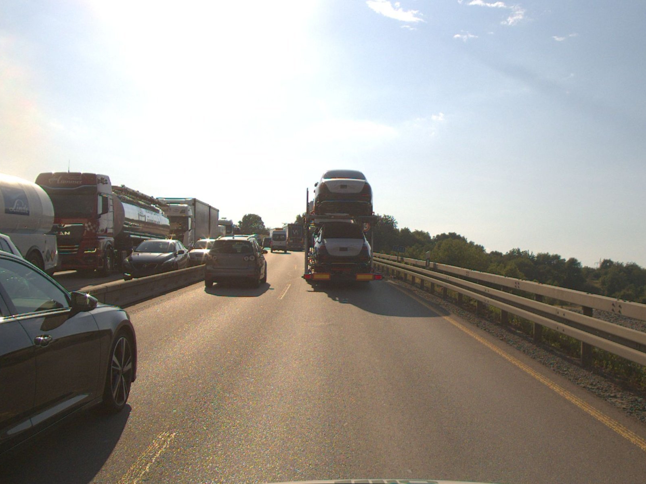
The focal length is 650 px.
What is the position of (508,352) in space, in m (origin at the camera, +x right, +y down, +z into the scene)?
(2.62, 1.49, 9.09)

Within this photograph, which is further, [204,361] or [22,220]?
[22,220]

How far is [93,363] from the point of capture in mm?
5229

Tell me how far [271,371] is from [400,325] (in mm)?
4884

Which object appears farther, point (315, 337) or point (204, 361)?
point (315, 337)

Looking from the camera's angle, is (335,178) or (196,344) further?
(335,178)

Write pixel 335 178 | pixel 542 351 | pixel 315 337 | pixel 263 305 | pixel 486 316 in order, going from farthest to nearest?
1. pixel 335 178
2. pixel 263 305
3. pixel 486 316
4. pixel 315 337
5. pixel 542 351

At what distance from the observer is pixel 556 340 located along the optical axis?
1054cm

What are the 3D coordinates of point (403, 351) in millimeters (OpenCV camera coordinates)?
(1134, 1475, 9145)

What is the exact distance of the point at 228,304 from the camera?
1555 cm

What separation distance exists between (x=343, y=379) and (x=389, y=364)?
1077 millimetres

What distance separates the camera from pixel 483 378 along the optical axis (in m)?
7.34

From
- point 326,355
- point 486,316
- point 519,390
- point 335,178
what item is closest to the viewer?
point 519,390

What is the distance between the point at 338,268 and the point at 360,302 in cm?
528

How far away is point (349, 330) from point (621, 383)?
5.15 metres

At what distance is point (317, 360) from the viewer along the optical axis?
855cm

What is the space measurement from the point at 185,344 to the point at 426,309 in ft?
22.2

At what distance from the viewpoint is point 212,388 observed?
22.4 feet

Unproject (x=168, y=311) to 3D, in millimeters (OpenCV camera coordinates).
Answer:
(-3305, 1408, 14091)

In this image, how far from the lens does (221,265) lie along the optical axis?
64.9 ft

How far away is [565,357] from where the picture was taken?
8765mm

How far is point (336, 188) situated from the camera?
66.3 feet

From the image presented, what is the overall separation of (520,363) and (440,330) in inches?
122
